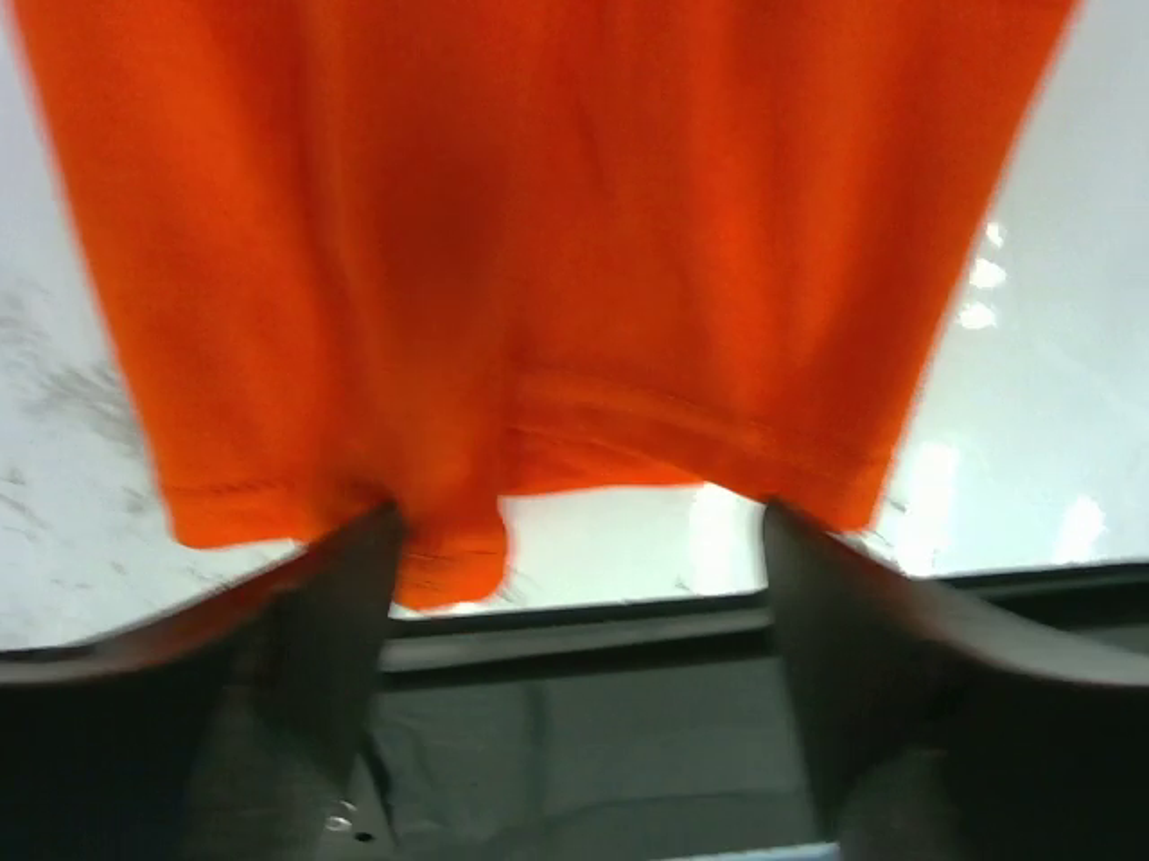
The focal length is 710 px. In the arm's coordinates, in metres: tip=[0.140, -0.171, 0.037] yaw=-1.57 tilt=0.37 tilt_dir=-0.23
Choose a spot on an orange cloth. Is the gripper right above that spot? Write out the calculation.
Orange cloth: at (444, 255)
Where the gripper would land: (569, 463)
Offset right in the image ≈ -0.023 m
Offset up in the image ≈ 0.054 m
Image right, in the arm's axes = (cos(yaw), sin(yaw)) = (cos(-1.57), sin(-1.57)) = (0.001, -1.000)
Image up, in the arm's axes = (-sin(yaw), cos(yaw)) = (1.000, 0.001)
Move = offset right * image right + offset up * image up = -0.023 * (0.001, -1.000) + 0.054 * (1.000, 0.001) = (0.054, 0.023) m
Goal = tip + move = (0.140, -0.171) + (0.054, 0.023) = (0.194, -0.148) m
Length of the move = sqrt(0.054^2 + 0.023^2) = 0.059 m
Lined up (within 0.02 m)? 0.059 >= 0.02, so no
